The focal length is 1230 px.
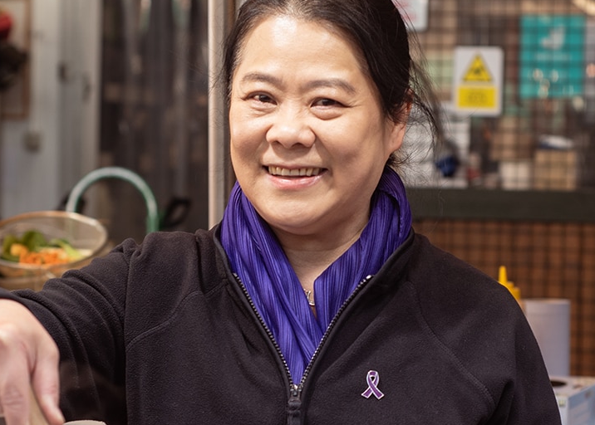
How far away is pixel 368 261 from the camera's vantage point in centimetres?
166

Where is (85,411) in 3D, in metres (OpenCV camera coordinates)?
(-0.28, 0.26, 1.62)

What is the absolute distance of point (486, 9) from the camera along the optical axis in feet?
12.5

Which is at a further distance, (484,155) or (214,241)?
(484,155)

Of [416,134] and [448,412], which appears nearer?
[448,412]

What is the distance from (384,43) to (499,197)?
83.1 inches

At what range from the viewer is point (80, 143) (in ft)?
25.0

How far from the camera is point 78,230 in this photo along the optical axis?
364 centimetres

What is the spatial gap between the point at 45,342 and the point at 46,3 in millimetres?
6561

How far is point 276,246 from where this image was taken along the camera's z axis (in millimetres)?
1680

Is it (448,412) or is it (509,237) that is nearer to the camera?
(448,412)

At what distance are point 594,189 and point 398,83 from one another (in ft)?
7.00

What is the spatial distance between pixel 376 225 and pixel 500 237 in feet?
8.82

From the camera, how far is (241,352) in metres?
1.59

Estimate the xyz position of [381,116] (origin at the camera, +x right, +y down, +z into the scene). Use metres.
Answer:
(0.11, -0.13, 1.65)

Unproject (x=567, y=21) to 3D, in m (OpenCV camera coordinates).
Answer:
(0.83, -0.58, 3.76)

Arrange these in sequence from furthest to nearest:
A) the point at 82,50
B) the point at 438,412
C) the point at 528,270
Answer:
the point at 82,50 > the point at 528,270 > the point at 438,412

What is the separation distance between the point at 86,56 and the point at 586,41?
174 inches

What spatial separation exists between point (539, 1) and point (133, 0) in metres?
4.19

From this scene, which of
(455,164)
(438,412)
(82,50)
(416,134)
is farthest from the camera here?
(82,50)

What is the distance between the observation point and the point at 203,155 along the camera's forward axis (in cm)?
734

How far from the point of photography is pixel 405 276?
169cm

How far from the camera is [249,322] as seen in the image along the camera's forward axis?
5.29 ft
